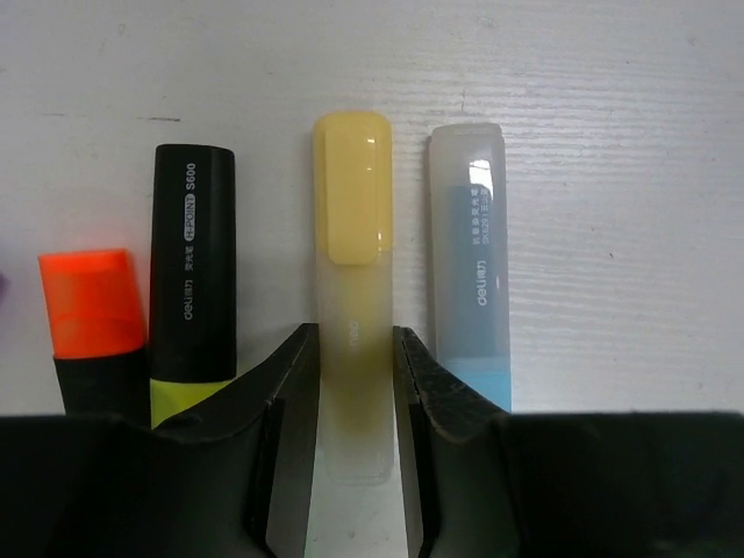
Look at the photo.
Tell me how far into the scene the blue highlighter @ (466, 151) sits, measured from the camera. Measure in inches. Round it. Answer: Its depth is about 6 in.
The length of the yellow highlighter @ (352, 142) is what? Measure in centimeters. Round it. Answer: Best guess, 12 cm.
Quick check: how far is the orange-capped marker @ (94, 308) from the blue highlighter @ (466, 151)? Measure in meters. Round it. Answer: The distance is about 0.12 m.
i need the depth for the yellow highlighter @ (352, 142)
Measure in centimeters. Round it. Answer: That's 13 cm.
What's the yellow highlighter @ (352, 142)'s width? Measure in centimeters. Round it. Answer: roughly 2 cm
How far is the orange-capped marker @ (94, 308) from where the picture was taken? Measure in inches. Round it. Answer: 5 in.
